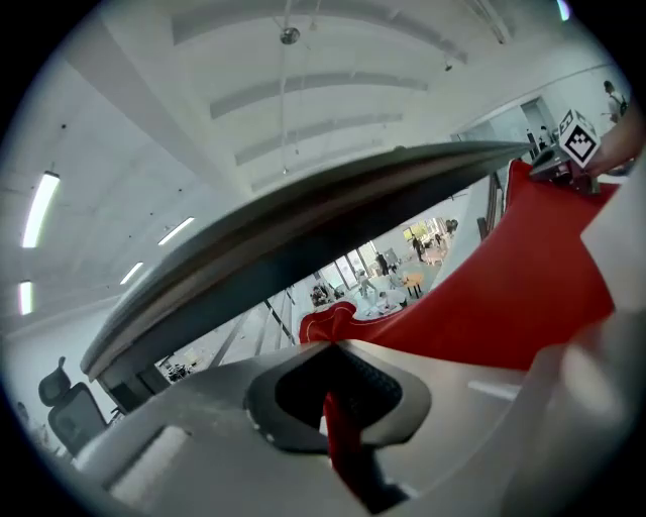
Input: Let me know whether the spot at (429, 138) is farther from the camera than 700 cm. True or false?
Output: False.
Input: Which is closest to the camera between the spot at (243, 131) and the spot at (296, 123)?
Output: The spot at (243, 131).
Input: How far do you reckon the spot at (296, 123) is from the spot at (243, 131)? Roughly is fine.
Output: Approx. 125 cm.
